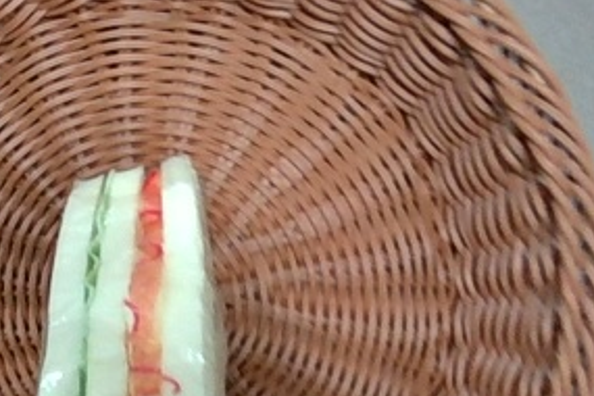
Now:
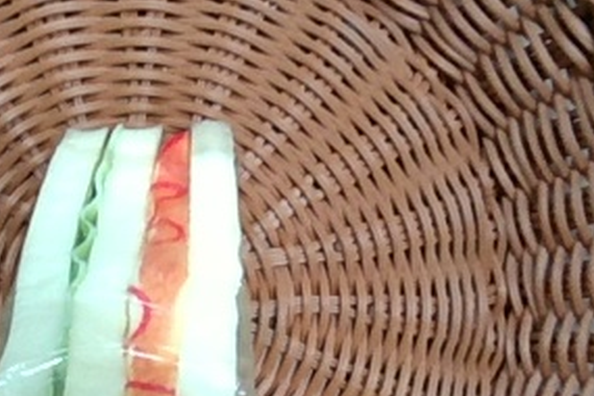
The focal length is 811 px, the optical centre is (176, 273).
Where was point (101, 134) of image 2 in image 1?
[98, 182]
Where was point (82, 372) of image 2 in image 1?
[96, 367]
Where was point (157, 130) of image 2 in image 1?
[140, 169]
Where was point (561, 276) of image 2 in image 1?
[481, 221]
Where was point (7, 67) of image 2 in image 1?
[25, 140]
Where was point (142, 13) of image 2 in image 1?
[117, 77]
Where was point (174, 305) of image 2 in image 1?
[154, 309]
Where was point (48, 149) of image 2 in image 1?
[67, 195]
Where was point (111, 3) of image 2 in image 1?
[91, 75]
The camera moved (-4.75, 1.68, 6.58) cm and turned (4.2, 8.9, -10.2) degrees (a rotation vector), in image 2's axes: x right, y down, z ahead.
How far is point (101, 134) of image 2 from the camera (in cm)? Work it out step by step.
Same point in image 1: (98, 182)
Lens distortion: small
Corrected for the turn = (98, 182) rotated by (-4.2, -8.9, 10.2) degrees = (-18, 216)
Parallax in x = -18 - 101 = -119 px
Pixels from centre = -18 - 176 = -194 px
Depth = (focal length · move right - pixels from centre · move ahead) / parallax = (811 · (-4.75) - (-194) · 6.58) / (-119) = (-3852.25 - (-1276.52)) / (-119) = -2575.73 / (-119) = 21.6 cm
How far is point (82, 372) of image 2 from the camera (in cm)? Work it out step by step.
Same point in image 1: (96, 367)
Lens distortion: small
Corrected for the turn = (96, 367) rotated by (-4.2, -8.9, 10.2) degrees = (-57, 404)
Parallax in x = -57 - 82 = -139 px
Pixels from centre = -57 - 176 = -233 px
Depth = (focal length · move right - pixels from centre · move ahead) / parallax = (811 · (-4.75) - (-233) · 6.58) / (-139) = (-3852.25 - (-1533.14)) / (-139) = -2319.11 / (-139) = 16.7 cm
